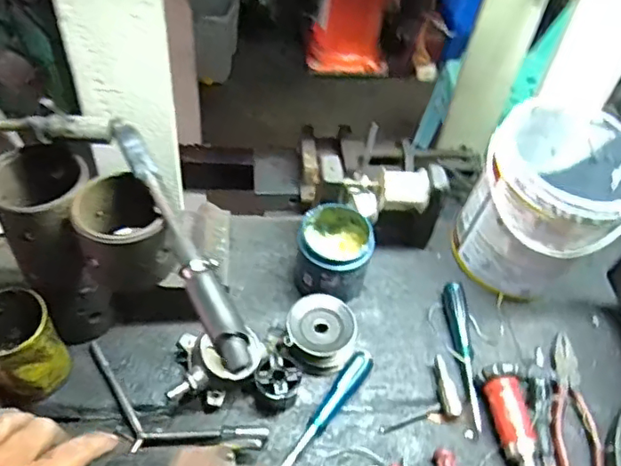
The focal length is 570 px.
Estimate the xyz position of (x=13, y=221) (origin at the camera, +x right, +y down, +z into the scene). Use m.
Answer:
(-0.289, -0.011, 0.557)

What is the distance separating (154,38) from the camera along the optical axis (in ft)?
2.513

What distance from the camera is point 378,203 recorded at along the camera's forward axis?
2.405ft

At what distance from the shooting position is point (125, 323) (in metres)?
0.692

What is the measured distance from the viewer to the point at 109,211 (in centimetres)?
55.4

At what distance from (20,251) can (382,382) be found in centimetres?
42.4

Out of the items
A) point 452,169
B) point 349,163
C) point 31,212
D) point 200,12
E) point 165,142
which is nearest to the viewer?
point 31,212

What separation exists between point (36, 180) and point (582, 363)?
668 mm

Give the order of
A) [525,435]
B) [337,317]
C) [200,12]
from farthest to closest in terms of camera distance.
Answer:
[200,12] → [337,317] → [525,435]

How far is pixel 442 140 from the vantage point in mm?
1278

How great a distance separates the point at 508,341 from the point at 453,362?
0.091 meters

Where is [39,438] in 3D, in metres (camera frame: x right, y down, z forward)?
(-0.190, 0.145, 0.401)

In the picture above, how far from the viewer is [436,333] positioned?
0.717 m

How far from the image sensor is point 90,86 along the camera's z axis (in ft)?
2.623

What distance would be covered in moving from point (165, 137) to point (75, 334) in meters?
0.332

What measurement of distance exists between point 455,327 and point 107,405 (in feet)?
1.383

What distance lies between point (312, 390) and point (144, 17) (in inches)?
20.40

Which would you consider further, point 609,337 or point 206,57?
point 206,57

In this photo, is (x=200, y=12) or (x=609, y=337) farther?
(x=200, y=12)

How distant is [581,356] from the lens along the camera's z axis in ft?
2.368

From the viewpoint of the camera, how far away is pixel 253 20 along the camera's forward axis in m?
2.395

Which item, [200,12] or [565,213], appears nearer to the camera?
[565,213]

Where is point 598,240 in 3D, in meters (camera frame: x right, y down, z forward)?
(0.341, 0.009, 0.676)
